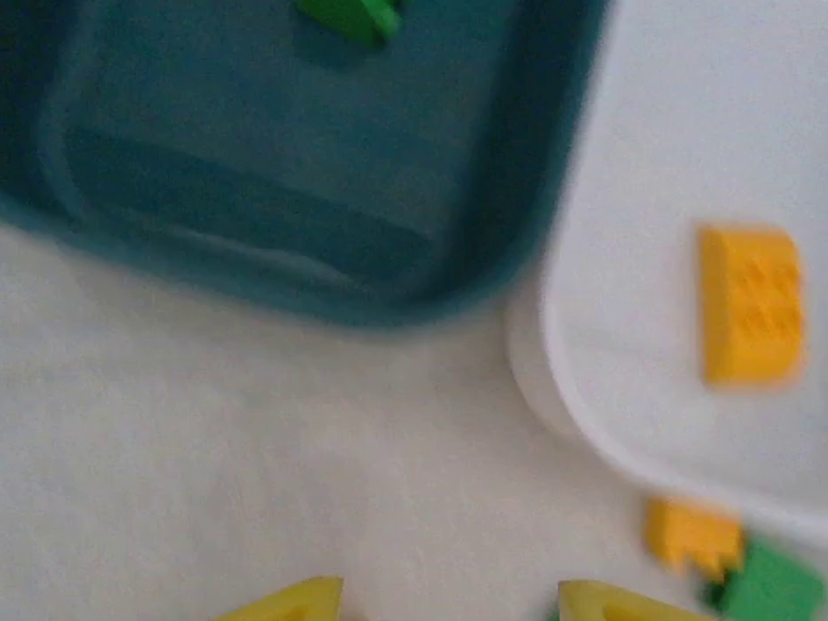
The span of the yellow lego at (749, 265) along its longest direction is 5.8 cm.
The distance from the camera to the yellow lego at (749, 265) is 25.1 cm.
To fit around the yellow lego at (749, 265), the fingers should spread 3.6 cm.
